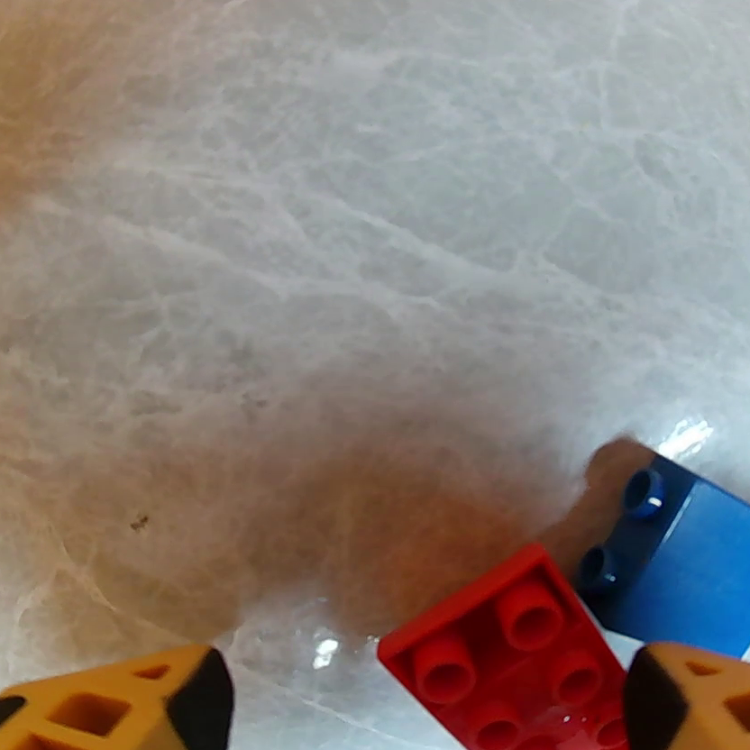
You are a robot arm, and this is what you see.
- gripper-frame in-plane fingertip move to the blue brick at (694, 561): 2.2 inches right, 0.4 inches up
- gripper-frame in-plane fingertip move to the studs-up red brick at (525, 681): 0.9 inches right, 0.3 inches down
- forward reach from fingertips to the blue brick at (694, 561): 0.2 inches
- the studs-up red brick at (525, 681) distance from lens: 3.6 inches
